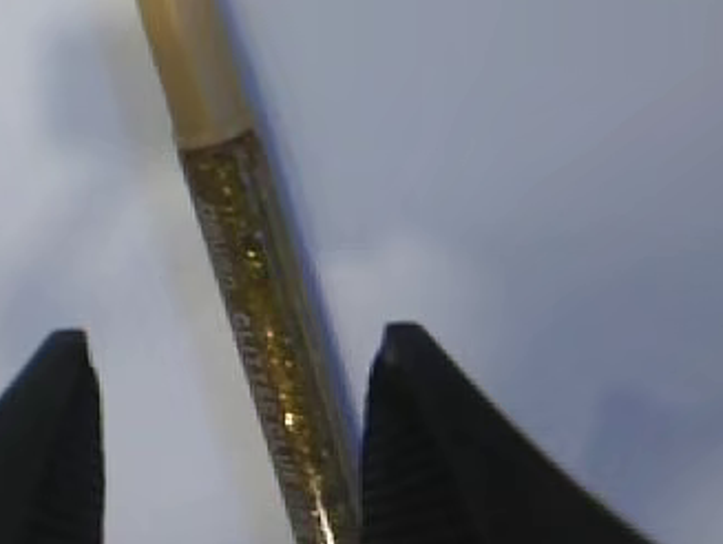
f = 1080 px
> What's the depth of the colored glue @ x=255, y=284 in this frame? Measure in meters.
About 0.182 meters.
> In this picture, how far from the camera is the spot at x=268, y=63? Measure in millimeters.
About 179 millimeters.
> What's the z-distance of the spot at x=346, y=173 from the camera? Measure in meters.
About 0.188 meters.
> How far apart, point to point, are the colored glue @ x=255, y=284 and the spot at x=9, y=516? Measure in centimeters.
About 10.2 centimeters.
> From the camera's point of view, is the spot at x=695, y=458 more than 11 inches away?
No.
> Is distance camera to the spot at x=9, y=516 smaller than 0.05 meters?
No.
